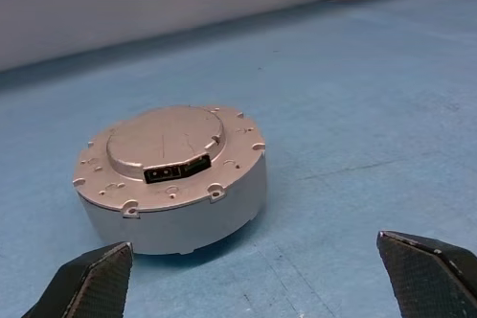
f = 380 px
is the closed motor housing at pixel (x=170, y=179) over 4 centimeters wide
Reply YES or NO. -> YES
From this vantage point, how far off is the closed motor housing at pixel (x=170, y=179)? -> It's about 17.2 centimeters away.
